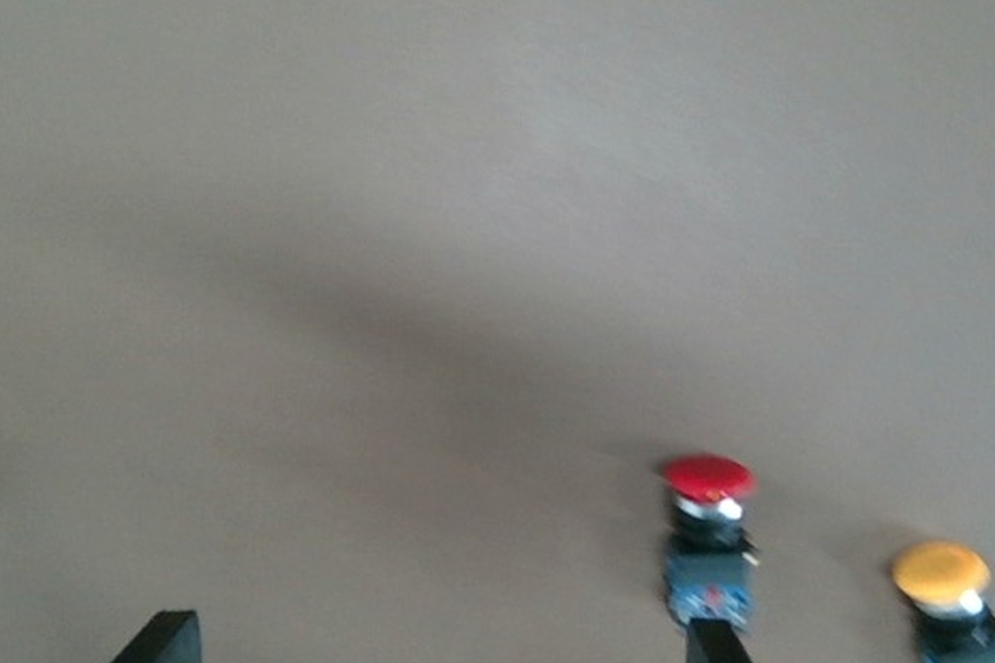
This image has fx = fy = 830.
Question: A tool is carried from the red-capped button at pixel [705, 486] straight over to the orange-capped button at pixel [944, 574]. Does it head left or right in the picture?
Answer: right

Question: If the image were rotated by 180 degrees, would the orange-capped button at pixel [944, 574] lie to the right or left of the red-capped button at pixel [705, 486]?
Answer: left

